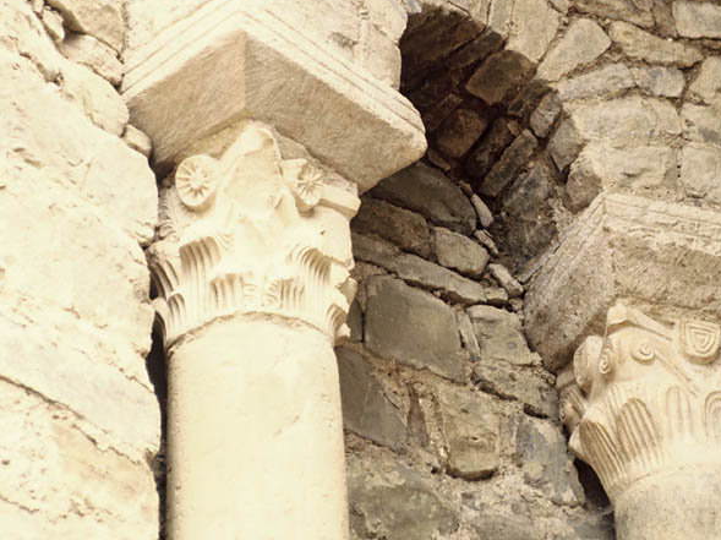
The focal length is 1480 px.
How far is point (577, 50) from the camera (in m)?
4.426
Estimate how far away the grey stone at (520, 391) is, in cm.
423.0
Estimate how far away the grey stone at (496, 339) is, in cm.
433.6
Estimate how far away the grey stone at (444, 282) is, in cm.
431.6
